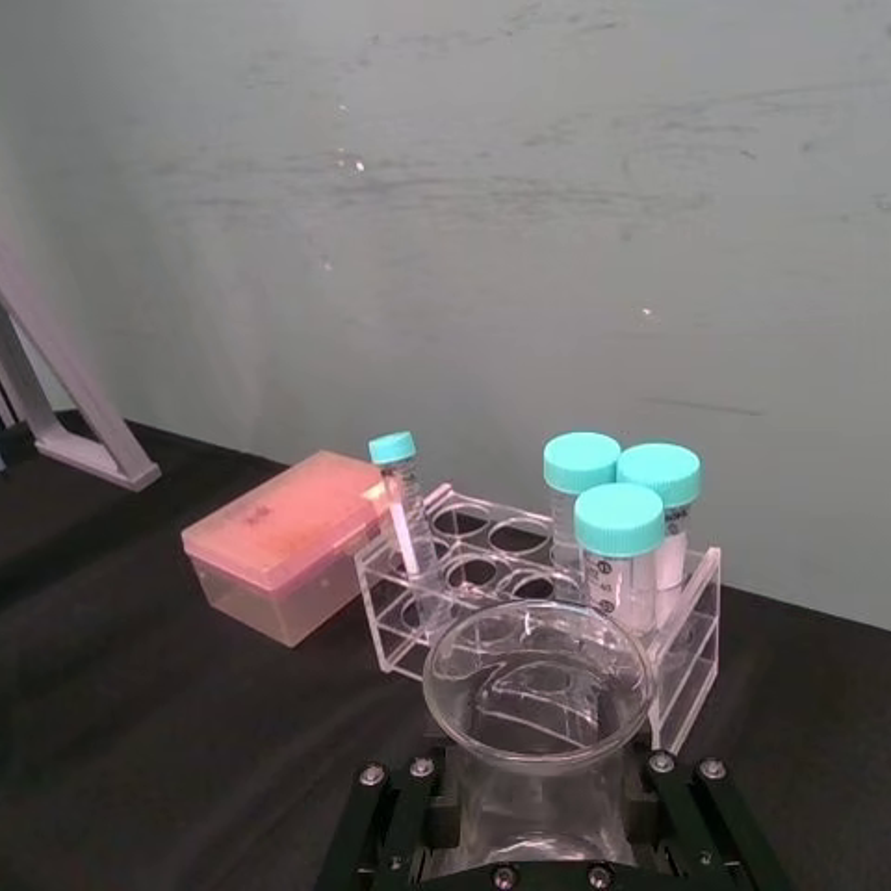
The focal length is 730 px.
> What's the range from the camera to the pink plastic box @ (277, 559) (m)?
The depth is 0.396 metres.
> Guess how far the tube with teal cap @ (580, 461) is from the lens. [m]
It's roughly 0.314 metres from the lens.
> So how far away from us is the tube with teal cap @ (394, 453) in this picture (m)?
It's 0.347 metres away.
